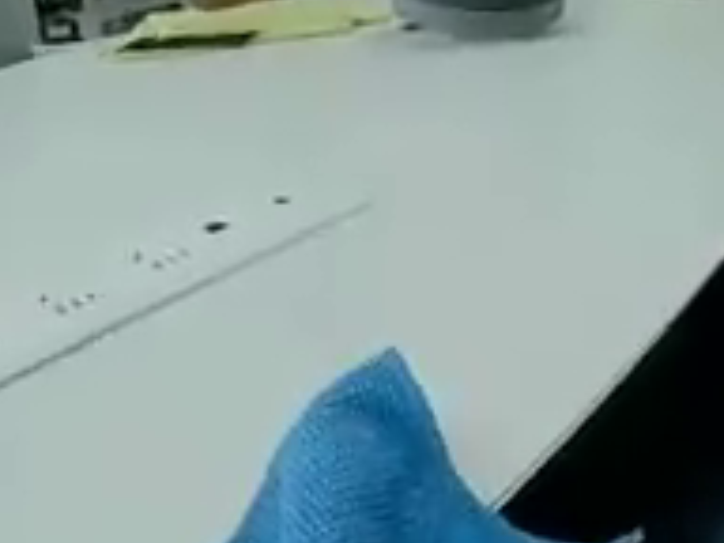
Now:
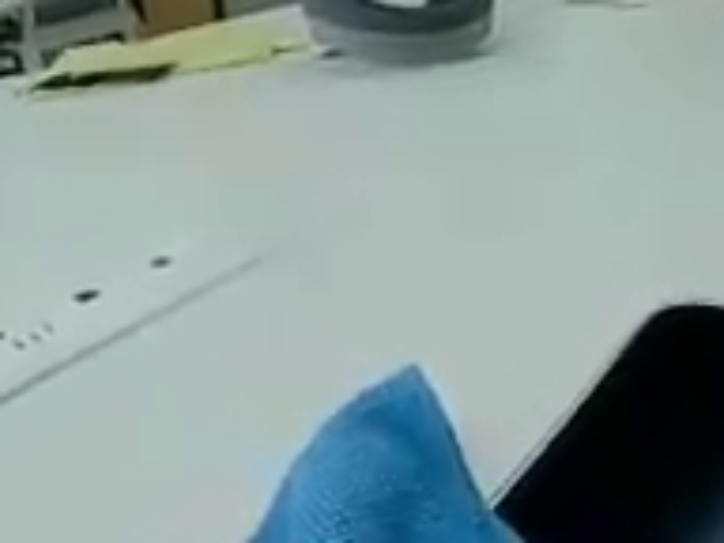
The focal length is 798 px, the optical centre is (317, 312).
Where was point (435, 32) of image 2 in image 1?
[511, 10]
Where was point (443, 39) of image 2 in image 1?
[517, 17]
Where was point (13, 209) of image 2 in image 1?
[109, 161]
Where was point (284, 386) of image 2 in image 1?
[392, 317]
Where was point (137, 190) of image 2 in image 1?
[231, 147]
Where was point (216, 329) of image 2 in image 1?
[324, 268]
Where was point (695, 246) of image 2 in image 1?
out of view
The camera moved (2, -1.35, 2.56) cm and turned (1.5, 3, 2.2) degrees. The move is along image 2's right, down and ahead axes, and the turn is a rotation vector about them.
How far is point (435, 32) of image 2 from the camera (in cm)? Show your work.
In image 1: (511, 10)
Lens distortion: too large to triangulate
Depth by eye ~ 59.7 cm
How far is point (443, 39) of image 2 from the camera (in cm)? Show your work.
In image 1: (517, 17)
Lens distortion: too large to triangulate
Depth by eye ~ 60.2 cm
